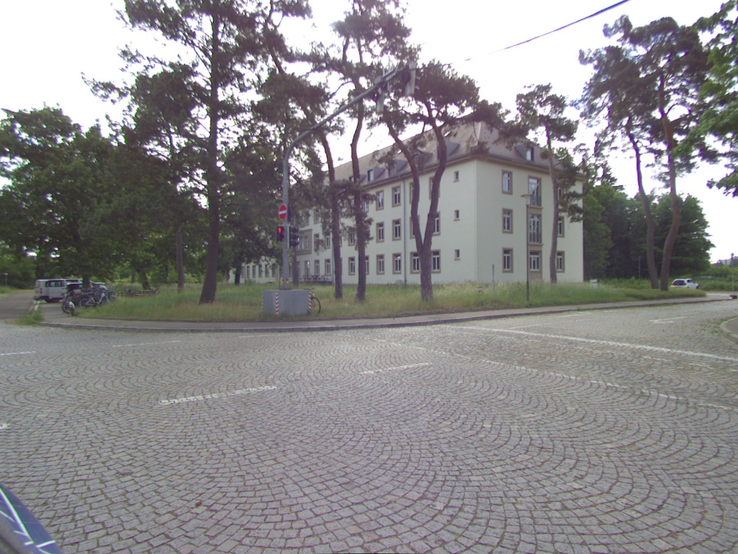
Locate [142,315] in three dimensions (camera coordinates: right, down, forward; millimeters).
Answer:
(-9007, 1495, 18419)

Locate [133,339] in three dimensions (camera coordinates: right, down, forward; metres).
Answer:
(-6.67, 1.73, 13.14)

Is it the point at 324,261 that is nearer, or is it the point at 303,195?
the point at 303,195

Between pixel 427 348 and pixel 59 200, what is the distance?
2756 centimetres

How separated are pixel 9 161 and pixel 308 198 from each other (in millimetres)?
23431

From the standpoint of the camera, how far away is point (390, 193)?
49.6 metres

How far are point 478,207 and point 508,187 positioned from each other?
201 inches

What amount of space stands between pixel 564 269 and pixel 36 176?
45.0 m

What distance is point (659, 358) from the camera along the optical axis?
29.8 feet

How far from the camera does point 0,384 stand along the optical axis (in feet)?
22.9

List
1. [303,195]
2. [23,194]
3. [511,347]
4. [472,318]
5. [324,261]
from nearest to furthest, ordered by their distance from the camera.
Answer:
[511,347] → [472,318] → [303,195] → [23,194] → [324,261]

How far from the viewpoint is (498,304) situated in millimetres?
21886

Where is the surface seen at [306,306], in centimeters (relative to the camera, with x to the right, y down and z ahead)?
(-235, 107, 1731)

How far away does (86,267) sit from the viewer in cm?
3012

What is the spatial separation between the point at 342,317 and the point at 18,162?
26177 millimetres

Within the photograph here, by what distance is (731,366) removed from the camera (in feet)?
27.5

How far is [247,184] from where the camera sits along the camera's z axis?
74.0 feet

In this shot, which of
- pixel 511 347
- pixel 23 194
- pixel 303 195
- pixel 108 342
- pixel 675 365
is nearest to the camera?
pixel 675 365

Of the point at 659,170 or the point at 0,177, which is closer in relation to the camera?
the point at 0,177

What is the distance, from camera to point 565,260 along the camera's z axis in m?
47.2

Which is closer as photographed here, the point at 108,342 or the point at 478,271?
the point at 108,342

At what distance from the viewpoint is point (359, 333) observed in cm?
1437

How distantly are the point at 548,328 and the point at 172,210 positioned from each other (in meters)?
15.0
